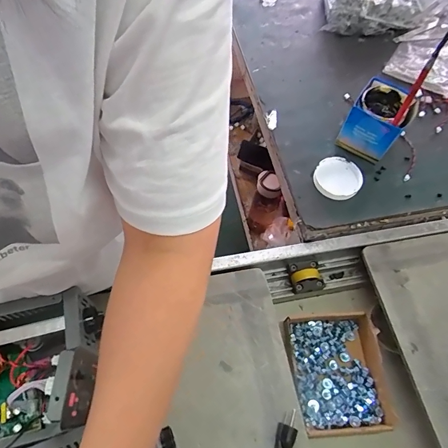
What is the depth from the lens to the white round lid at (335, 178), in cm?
66.3
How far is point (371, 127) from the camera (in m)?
0.623
